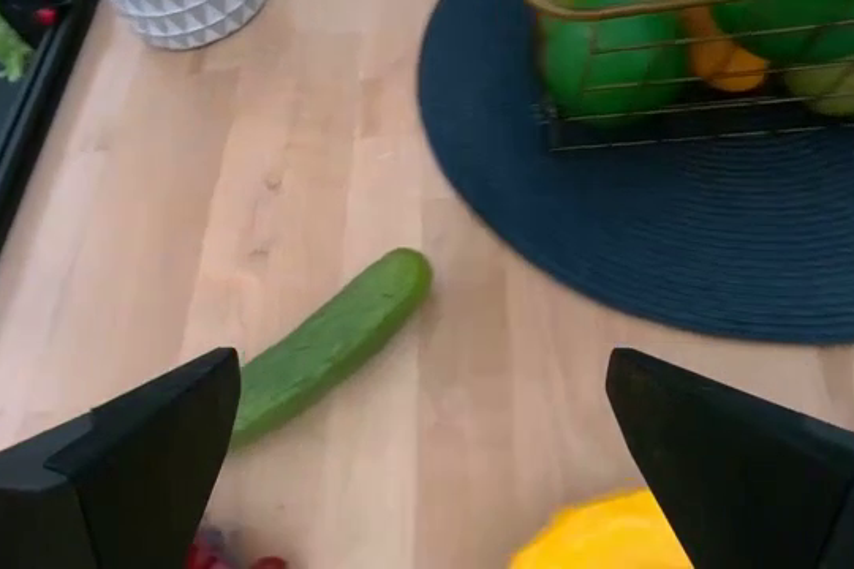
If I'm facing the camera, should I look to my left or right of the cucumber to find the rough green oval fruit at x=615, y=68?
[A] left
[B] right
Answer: [A]
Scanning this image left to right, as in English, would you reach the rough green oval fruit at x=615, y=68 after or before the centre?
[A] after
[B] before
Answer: [A]
